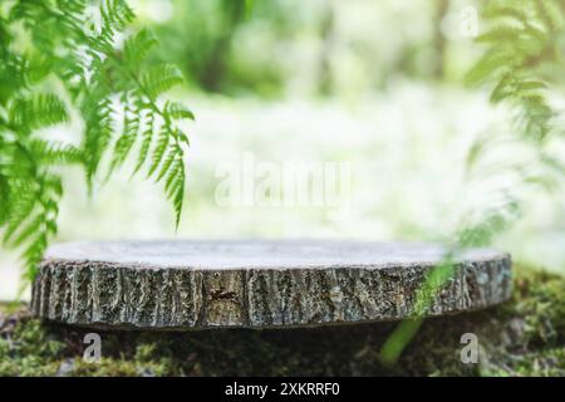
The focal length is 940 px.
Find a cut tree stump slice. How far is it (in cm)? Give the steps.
Pixel: (258, 282)
Edges: (35, 285), (510, 278)
Apparent size = sqrt((510 - 35)^2 + (285 - 278)^2) = 475 px
Actual size ≈ 30.0 cm
Depth = focal length * actual size / apparent size = 940 * 30.0 / 475 = 59.4 cm
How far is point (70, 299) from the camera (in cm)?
61.0
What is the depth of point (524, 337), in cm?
71.7
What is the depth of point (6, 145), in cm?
43.8
